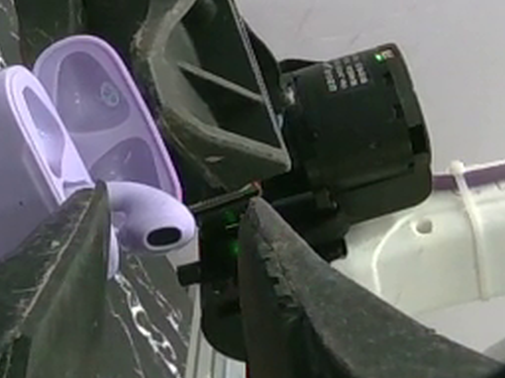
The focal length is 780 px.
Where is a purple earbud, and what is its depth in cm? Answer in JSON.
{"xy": [151, 220], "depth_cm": 16.2}
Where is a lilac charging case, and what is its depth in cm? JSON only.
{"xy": [20, 139], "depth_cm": 14.7}
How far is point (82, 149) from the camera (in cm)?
17.2
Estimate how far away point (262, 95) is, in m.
0.245
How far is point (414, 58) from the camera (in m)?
0.665
